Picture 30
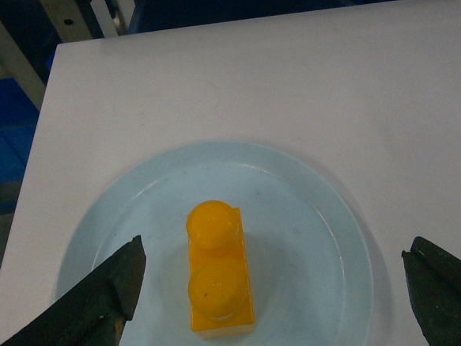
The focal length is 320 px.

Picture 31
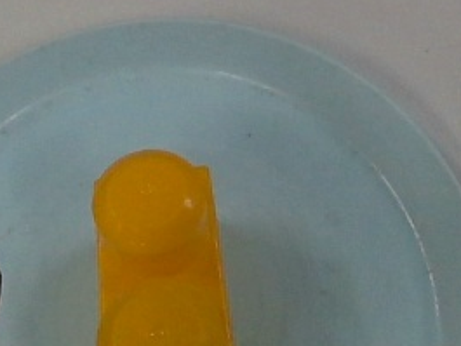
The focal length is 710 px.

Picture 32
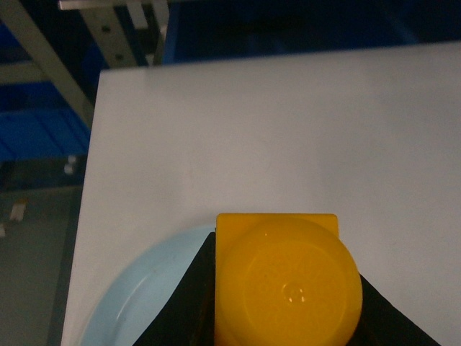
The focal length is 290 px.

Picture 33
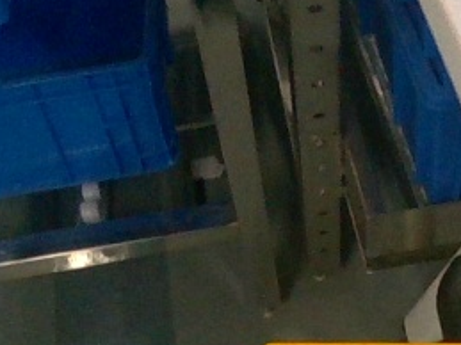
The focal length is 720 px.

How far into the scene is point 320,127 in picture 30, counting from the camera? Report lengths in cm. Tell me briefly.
That's 26.7 cm.
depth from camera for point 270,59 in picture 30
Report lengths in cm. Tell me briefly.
I'd estimate 32.8 cm.
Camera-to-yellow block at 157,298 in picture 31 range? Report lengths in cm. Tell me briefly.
Estimated at 14.8 cm.
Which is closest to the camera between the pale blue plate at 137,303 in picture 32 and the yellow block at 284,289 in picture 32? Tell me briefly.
The yellow block is the nearer one.
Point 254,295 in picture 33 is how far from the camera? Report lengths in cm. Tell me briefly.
112.4 cm, roughly.
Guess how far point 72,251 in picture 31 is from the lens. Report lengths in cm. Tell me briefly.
21.1 cm or so.
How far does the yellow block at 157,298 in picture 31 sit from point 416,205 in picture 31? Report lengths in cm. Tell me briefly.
I'd say 9.6 cm.
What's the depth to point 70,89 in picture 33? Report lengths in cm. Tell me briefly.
That's 84.6 cm.
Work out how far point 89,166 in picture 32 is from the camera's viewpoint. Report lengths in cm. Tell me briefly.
Point 89,166 in picture 32 sits about 26.2 cm away.
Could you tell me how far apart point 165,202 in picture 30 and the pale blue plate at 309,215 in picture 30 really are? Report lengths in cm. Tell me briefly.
The distance is about 10.0 cm.
